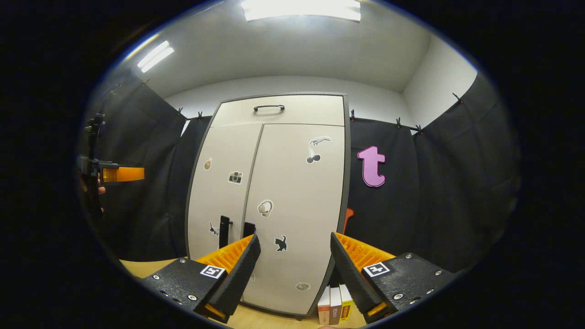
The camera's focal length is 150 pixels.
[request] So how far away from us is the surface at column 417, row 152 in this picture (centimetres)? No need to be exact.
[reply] about 66 centimetres
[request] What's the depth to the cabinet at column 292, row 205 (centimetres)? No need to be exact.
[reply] about 34 centimetres
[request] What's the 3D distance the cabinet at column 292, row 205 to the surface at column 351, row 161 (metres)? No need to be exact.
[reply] about 0.51 metres
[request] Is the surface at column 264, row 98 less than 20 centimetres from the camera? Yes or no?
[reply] no
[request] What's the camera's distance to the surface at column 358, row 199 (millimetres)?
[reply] about 659 millimetres
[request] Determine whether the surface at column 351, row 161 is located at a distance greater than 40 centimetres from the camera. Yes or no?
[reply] yes
